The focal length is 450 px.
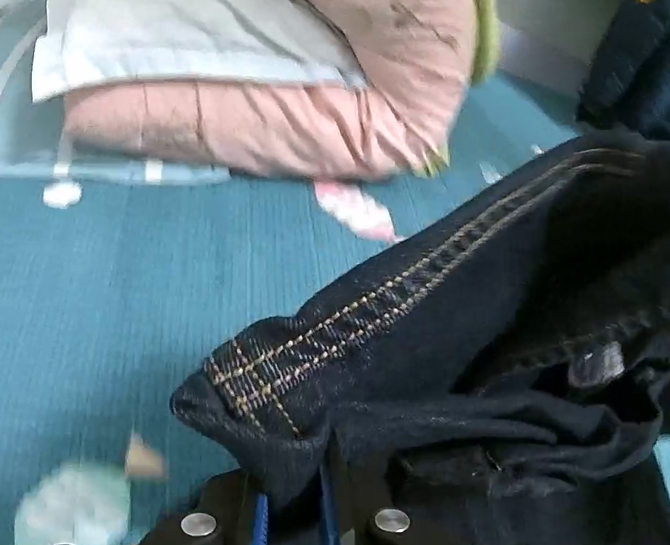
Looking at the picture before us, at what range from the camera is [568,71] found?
3.490 ft

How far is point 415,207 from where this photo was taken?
1.735 ft

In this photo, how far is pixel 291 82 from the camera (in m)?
0.428

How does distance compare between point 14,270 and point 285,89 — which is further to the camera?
point 285,89

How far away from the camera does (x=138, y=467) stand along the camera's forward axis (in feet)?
0.835

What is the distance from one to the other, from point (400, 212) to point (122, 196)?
1.012ft

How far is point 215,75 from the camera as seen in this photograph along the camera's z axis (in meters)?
0.394

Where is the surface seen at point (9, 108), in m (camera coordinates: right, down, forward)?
(-0.356, -0.200, 0.377)

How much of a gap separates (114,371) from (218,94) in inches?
10.95

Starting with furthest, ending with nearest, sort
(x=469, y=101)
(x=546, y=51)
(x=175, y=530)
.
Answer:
1. (x=546, y=51)
2. (x=469, y=101)
3. (x=175, y=530)

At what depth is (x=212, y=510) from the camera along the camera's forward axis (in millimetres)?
75

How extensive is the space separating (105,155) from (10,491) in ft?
1.138

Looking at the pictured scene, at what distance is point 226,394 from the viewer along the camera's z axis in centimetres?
9.4

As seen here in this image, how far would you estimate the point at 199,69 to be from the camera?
385mm

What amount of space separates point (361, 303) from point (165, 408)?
0.239 metres

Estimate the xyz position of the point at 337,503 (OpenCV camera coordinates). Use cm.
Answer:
(0.1, 4.4, 7.7)

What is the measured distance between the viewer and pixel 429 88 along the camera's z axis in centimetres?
44.5

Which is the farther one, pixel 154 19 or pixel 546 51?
pixel 546 51

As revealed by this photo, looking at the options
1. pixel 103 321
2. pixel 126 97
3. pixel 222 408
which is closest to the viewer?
pixel 222 408

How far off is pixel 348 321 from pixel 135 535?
0.760ft

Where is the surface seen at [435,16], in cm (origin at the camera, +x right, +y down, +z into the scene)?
(10.8, -26.7, 39.9)

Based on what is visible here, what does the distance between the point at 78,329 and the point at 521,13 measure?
3.851 feet

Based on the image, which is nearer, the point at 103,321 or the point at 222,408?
the point at 222,408
